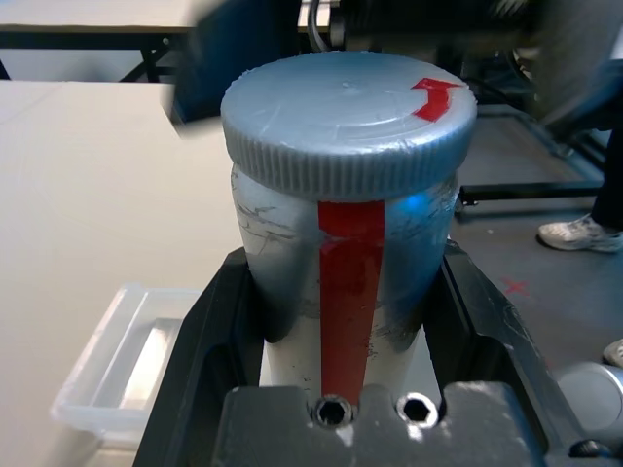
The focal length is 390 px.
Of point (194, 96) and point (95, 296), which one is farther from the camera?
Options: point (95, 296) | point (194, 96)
point (95, 296)

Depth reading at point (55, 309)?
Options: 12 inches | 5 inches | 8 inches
12 inches

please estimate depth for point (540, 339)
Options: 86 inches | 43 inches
43 inches

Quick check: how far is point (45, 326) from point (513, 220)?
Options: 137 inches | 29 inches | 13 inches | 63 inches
63 inches

